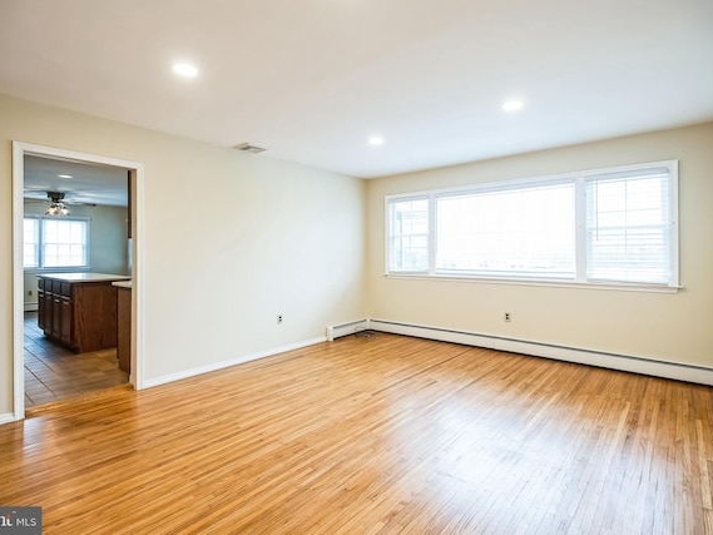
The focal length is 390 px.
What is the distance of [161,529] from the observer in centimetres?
177

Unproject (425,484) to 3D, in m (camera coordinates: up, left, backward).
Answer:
(-1.20, -0.38, -2.14)

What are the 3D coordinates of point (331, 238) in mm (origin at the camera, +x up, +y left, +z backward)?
(432, 375, -5784)

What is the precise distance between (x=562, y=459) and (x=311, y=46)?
2.95 meters

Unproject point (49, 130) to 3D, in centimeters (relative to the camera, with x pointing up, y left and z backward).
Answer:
(111, 250, -315)

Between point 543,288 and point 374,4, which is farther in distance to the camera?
point 543,288

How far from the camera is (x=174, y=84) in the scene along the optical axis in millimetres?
2785

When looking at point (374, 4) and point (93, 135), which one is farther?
point (93, 135)

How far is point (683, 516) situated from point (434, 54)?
280 centimetres

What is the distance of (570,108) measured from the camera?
10.8 feet

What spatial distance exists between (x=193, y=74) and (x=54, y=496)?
8.65 ft

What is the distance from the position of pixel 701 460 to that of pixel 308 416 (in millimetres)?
2569

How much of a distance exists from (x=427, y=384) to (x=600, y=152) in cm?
315

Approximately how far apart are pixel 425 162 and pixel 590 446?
12.4 feet

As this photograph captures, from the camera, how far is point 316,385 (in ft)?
12.3

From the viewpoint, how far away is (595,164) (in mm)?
4278

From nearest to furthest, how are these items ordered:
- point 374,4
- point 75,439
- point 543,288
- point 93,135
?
point 374,4 → point 75,439 → point 93,135 → point 543,288

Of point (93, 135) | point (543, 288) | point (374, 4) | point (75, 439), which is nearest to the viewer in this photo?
point (374, 4)

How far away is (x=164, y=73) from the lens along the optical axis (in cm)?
261

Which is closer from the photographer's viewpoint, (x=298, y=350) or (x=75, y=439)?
(x=75, y=439)

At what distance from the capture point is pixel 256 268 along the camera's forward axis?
4748 mm

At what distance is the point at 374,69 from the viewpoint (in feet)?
8.54

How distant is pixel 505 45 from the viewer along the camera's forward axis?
7.57 ft
